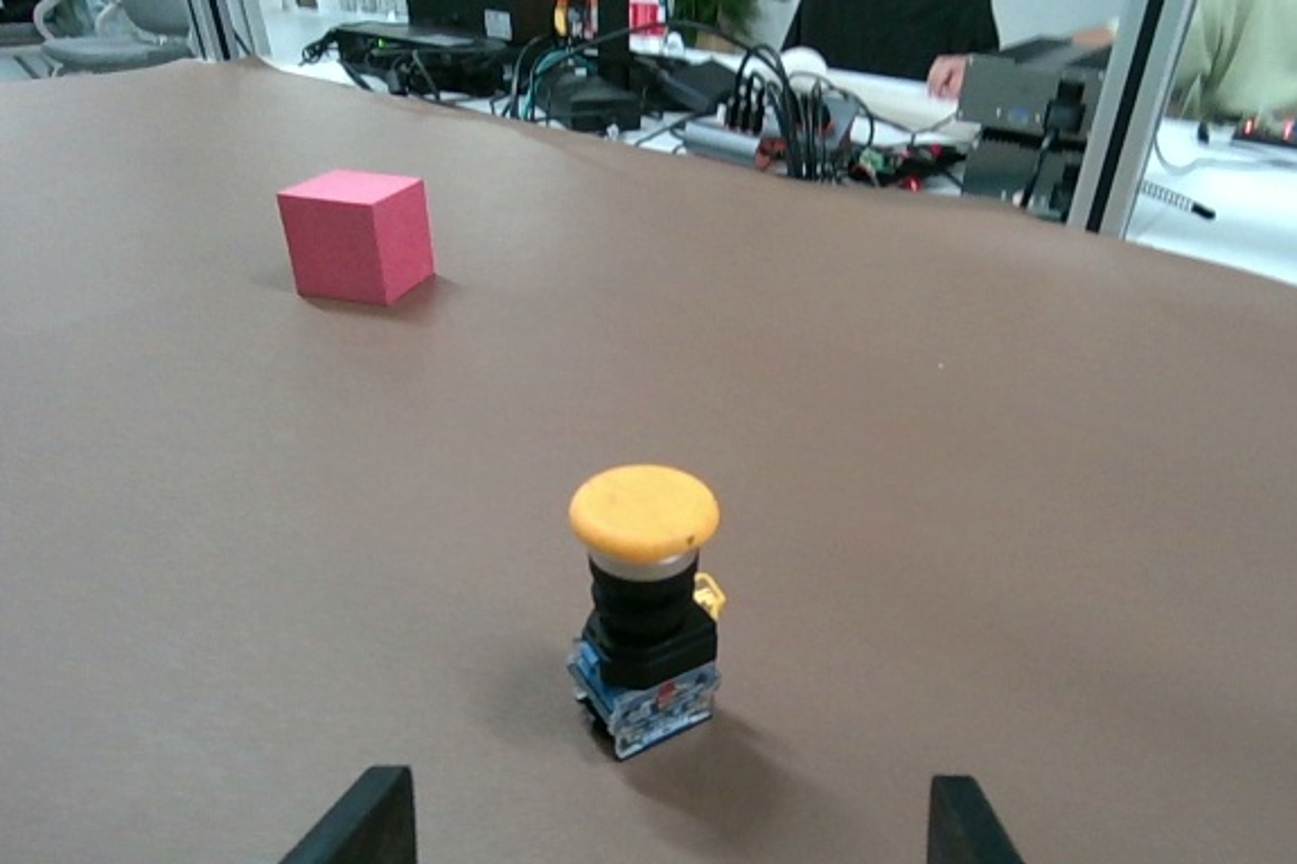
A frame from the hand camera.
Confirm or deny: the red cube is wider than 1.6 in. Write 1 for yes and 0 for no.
1
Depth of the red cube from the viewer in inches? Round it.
19
